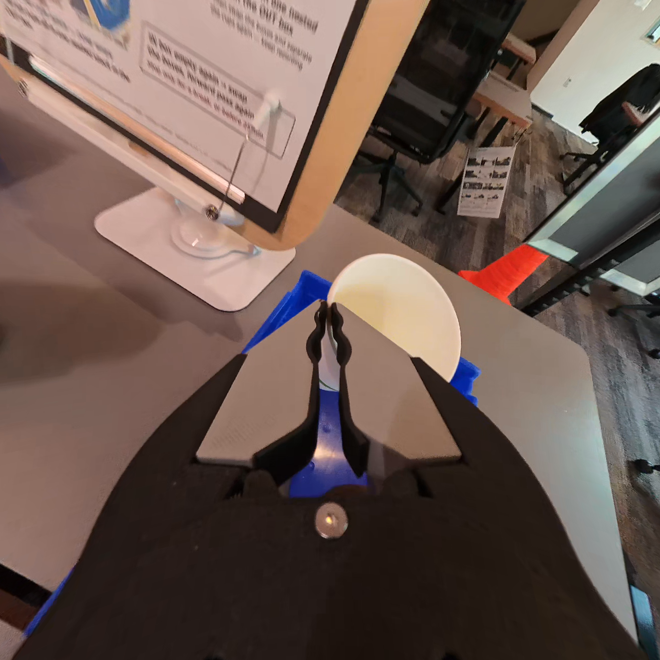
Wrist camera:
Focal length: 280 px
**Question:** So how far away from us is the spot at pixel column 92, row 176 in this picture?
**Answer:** Roughly 0.393 m.

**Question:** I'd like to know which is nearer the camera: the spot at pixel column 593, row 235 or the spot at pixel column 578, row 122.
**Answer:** The spot at pixel column 593, row 235, it seems.

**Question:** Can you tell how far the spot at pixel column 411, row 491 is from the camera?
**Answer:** Approximately 0.058 m.

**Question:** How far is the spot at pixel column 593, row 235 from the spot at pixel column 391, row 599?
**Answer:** It's about 0.628 m.

